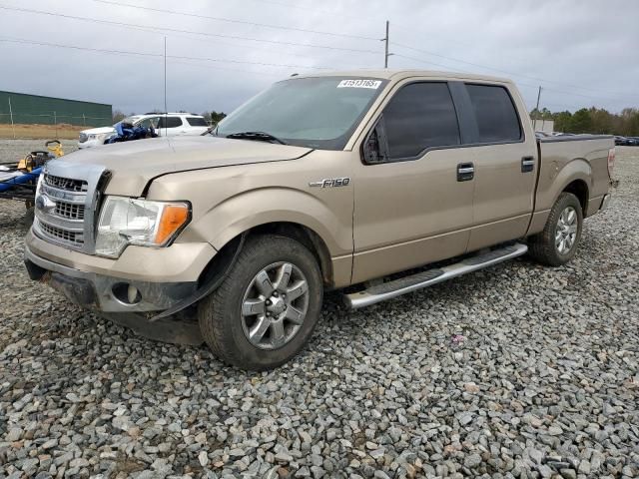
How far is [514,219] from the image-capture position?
15.9ft

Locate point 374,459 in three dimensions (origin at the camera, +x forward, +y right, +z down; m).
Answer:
(2.49, 0.27, 1.06)

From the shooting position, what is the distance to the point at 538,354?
3619mm

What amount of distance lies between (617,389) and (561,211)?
2.71m

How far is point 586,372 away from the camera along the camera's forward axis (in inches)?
133

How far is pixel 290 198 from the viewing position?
3.12 meters

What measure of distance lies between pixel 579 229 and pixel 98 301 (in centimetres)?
516

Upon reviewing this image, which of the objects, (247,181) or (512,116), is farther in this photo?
(512,116)

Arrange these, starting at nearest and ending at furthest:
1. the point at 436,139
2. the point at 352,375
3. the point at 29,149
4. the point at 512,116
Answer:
the point at 352,375 < the point at 436,139 < the point at 512,116 < the point at 29,149

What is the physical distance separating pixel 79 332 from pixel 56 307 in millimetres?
580

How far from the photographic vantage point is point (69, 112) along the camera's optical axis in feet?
159

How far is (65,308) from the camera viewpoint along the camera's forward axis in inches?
158

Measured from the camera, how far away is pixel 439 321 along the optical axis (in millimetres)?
4121

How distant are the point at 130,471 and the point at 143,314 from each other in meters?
0.89

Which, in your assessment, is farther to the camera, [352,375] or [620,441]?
[352,375]

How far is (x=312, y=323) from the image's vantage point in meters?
3.37

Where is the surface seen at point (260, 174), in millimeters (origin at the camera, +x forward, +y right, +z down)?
(3016, -348, -383)

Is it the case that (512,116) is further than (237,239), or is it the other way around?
(512,116)

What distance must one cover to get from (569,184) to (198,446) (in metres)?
4.80

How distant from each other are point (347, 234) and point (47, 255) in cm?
186

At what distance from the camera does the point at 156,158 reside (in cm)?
300

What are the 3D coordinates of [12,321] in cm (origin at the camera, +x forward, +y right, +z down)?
(381, -227, 61)

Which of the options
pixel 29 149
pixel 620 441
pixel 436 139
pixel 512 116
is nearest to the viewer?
pixel 620 441
